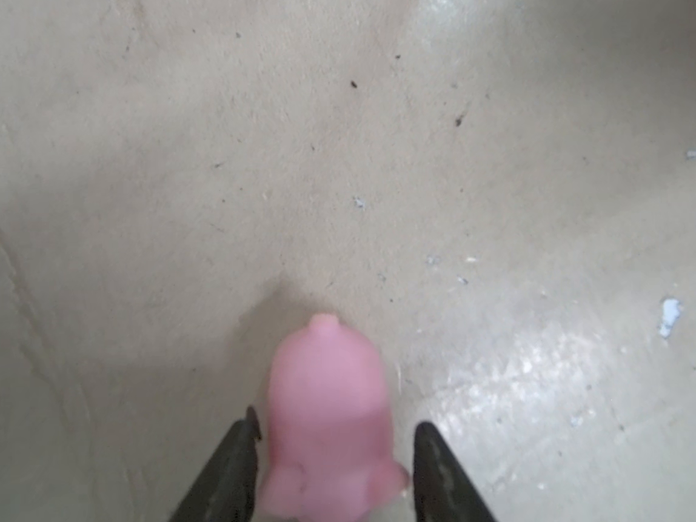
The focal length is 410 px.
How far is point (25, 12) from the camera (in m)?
0.122
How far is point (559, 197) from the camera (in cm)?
12.3
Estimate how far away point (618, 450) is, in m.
0.117
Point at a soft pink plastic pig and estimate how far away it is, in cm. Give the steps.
Position in the image: (337, 476)
Opposite edges: (269, 420), (392, 430)
Span in the image = √((392 − 269)² + (430 − 420)²) = 123 px
Real span ≈ 2.9 cm
Distance from the camera = focal length × real span / span in the image = 410 × 2.9 / 123 = 9.7 cm
